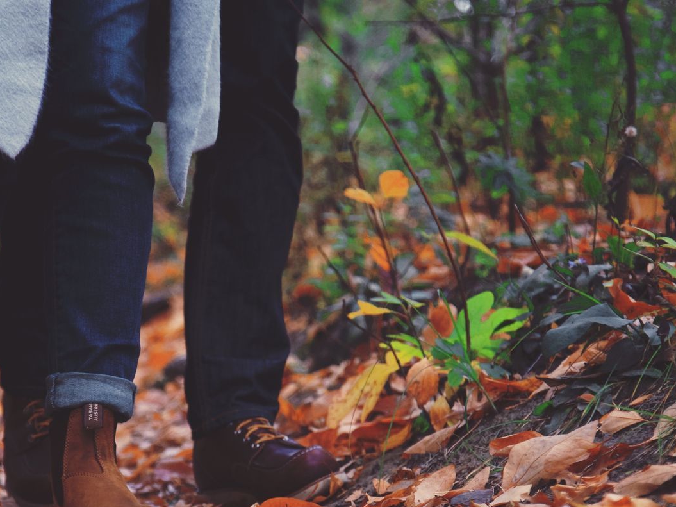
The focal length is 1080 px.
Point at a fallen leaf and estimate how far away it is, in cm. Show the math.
Location: (548, 456)
Opposite edges: (502, 475), (596, 432)
Apparent span = sqrt((596 - 502)^2 + (475 - 432)^2) = 103 px
True span: about 11.9 cm
Depth = focal length * true span / apparent span = 1080 * 11.9 / 103 = 124.8 cm
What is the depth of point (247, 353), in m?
1.605
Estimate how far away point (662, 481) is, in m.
1.080
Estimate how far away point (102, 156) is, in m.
1.251
